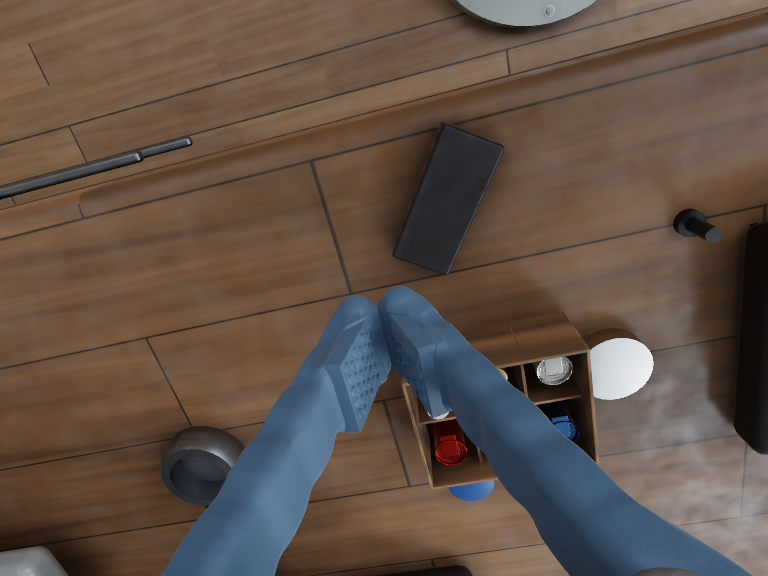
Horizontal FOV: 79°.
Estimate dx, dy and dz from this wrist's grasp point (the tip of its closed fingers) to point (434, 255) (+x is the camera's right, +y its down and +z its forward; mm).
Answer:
(41, -41, 202)

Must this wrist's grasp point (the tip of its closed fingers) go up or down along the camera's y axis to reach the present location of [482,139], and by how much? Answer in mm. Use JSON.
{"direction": "up", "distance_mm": 123}

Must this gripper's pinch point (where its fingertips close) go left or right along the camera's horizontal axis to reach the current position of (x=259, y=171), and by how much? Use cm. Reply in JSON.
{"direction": "left", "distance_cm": 10.1}

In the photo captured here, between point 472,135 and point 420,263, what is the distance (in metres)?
0.105

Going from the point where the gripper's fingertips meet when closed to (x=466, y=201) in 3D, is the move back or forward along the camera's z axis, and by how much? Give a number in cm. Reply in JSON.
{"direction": "forward", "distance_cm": 18.3}

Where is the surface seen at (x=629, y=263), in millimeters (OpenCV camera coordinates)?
(210, -21, 402)

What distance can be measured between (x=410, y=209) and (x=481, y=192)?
5.5cm

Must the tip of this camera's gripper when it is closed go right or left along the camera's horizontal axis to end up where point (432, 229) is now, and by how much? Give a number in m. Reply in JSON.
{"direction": "right", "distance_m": 0.038}

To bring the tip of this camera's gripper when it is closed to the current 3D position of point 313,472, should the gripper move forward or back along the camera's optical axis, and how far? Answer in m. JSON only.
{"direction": "back", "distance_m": 0.053}

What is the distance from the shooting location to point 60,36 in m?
1.156

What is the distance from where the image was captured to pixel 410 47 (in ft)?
3.744

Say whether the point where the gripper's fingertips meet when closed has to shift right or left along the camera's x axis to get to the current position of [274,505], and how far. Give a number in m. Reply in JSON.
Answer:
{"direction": "left", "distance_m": 0.024}

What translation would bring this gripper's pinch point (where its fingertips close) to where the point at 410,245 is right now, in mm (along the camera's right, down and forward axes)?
(21, -49, 199)

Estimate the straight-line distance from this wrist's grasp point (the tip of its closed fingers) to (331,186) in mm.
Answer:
233

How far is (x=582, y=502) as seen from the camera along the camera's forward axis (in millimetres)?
80

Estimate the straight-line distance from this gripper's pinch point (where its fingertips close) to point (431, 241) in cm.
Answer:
20.7

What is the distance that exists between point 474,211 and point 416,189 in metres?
0.048

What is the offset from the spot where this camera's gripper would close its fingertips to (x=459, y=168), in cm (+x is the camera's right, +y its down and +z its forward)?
(5.6, -10.4, 17.3)

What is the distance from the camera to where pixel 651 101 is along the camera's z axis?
349 mm

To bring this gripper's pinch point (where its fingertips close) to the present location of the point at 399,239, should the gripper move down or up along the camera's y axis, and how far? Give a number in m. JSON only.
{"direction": "up", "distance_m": 0.053}
